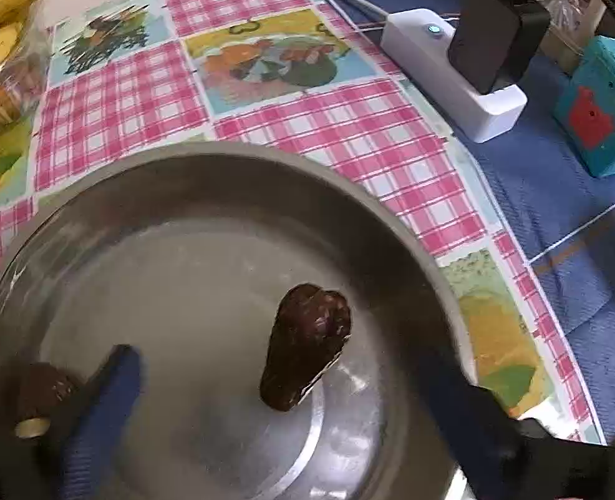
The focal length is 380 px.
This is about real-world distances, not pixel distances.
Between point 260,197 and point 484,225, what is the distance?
0.13 meters

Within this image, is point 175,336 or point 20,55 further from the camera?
point 20,55

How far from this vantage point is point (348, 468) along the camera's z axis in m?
0.15

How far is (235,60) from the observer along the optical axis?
0.808 feet

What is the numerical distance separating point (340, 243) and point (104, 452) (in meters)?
0.13

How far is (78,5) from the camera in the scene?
287mm

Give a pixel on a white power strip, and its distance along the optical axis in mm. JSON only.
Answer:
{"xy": [430, 64], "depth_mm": 230}

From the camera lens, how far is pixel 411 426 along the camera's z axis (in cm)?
15.1

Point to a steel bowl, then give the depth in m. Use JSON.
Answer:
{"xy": [216, 156], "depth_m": 0.177}

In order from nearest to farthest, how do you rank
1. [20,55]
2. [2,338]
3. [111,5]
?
[2,338] → [20,55] → [111,5]

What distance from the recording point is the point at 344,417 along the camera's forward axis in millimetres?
161

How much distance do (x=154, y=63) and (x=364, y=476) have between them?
0.30 meters

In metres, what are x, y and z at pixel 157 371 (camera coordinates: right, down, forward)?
(-0.070, 0.058, 0.165)

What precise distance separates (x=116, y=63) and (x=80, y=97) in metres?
0.04

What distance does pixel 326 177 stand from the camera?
0.17 metres

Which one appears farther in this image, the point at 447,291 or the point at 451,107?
the point at 451,107

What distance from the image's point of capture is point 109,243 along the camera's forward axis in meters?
0.18

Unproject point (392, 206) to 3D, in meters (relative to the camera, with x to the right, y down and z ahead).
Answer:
(0.046, -0.023, 0.201)

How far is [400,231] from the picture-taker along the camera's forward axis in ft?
0.53
